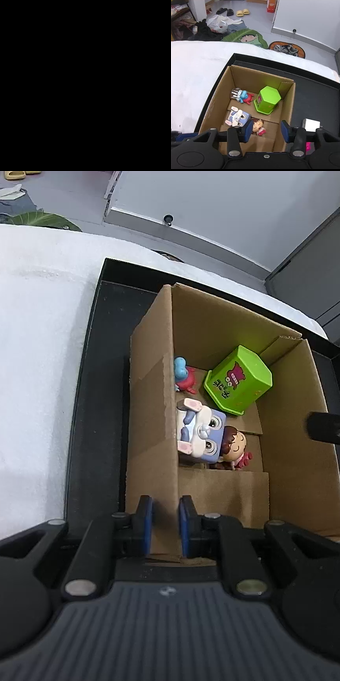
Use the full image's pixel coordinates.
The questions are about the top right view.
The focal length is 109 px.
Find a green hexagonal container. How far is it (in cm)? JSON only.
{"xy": [267, 100], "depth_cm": 24.1}
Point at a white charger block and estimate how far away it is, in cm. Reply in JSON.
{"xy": [311, 125], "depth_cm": 27.5}
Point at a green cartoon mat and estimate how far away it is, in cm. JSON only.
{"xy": [247, 37], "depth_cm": 109.7}
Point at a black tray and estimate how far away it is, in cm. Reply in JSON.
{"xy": [314, 96], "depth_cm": 33.6}
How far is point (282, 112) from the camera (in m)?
0.278
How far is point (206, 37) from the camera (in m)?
0.892
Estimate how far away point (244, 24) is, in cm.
119.4
